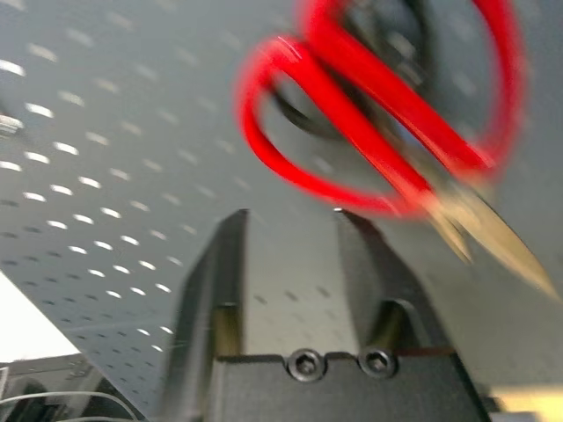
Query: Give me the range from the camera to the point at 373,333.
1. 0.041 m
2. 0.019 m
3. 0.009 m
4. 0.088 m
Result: 4.
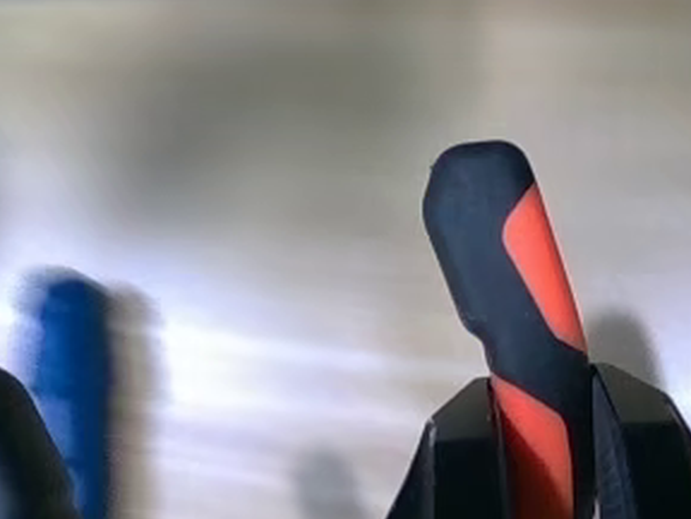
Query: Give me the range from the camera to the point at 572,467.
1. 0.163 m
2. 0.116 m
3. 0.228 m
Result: 2.
